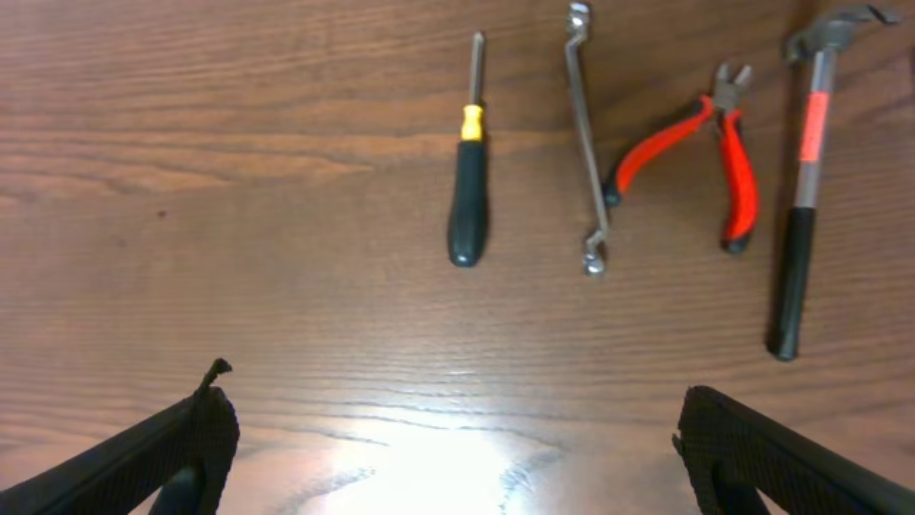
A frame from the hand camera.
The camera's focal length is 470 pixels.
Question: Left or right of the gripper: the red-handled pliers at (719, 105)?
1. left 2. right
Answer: 2.

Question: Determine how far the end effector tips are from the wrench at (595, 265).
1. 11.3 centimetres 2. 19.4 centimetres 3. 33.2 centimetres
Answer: 2.

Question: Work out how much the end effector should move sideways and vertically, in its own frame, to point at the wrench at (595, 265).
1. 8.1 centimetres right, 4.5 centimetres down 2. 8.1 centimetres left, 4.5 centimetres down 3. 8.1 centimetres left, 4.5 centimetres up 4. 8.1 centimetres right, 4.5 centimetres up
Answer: 1.

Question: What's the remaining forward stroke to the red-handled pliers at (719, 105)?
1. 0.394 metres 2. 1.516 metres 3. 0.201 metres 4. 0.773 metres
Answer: 3.

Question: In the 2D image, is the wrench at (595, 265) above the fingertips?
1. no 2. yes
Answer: 2.

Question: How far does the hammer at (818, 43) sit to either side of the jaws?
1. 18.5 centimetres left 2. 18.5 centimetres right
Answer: 2.

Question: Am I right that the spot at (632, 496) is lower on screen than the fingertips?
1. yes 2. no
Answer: 1.

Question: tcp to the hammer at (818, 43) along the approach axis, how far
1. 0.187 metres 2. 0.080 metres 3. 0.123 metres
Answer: 1.

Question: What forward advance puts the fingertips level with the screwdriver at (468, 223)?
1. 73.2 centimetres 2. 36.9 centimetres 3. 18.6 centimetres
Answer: 3.

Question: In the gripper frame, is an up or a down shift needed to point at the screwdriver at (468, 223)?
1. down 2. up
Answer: 1.

